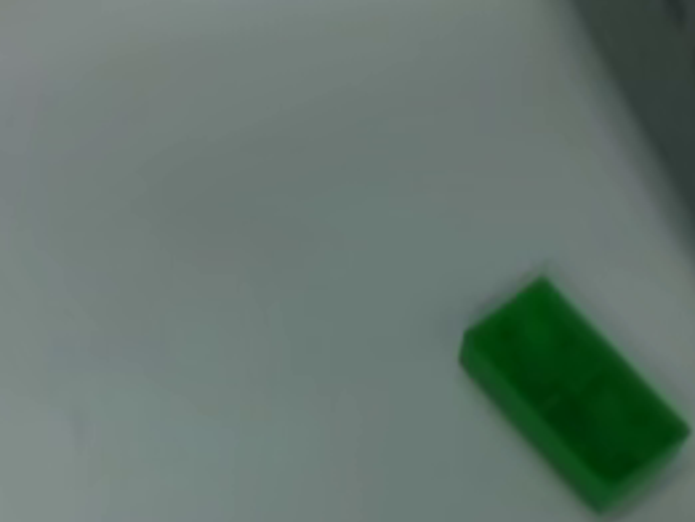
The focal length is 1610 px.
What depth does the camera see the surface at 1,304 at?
about 0.245 m
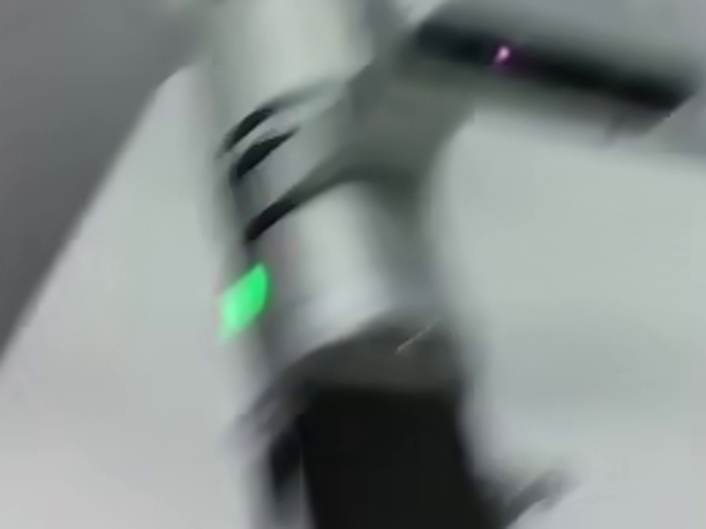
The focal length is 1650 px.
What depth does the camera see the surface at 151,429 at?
about 0.583 m
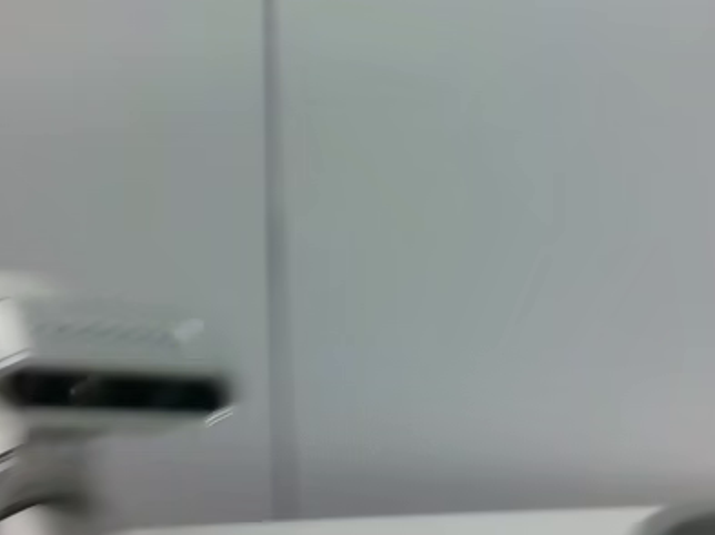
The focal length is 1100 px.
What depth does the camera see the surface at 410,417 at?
about 0.814 m
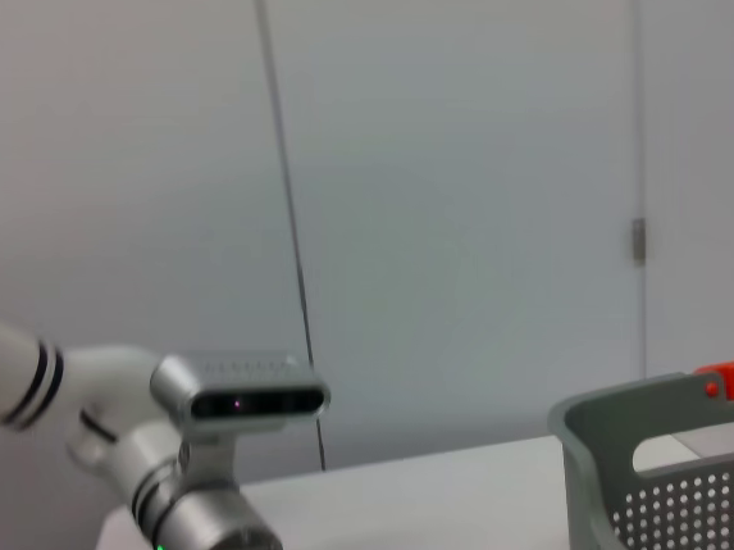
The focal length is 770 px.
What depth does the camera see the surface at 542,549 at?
about 0.628 m
